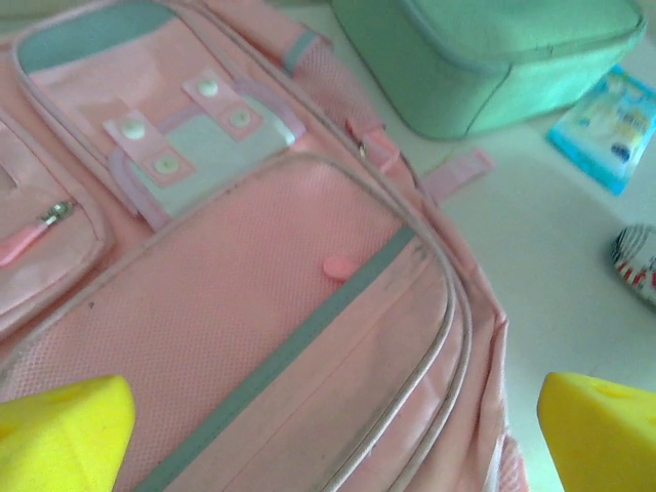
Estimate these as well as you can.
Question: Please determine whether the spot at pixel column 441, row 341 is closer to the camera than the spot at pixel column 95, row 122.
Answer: yes

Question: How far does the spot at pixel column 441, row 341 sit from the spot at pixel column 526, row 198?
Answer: 23.0 centimetres

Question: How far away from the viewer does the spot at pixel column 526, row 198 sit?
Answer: 37.7 centimetres

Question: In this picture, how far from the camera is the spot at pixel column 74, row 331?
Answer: 19.6 centimetres

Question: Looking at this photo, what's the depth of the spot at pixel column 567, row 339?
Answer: 32.2 centimetres

